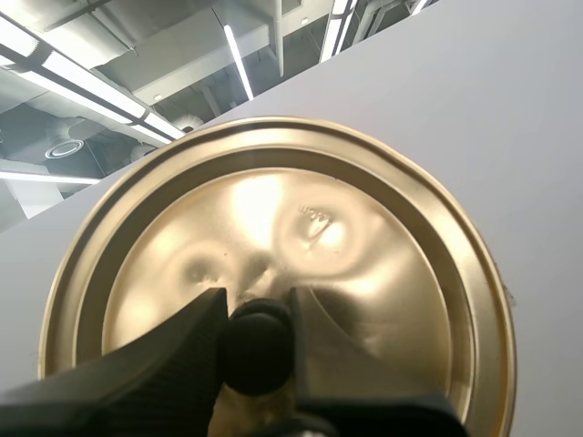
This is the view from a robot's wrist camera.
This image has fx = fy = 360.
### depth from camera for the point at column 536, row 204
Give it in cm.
31.9cm.

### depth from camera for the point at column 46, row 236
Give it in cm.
31.3cm.

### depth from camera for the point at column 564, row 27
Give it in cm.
35.9cm.

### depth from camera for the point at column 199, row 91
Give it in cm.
195.7cm.

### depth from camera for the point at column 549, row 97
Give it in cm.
34.1cm.

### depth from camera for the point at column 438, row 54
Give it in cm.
35.9cm.

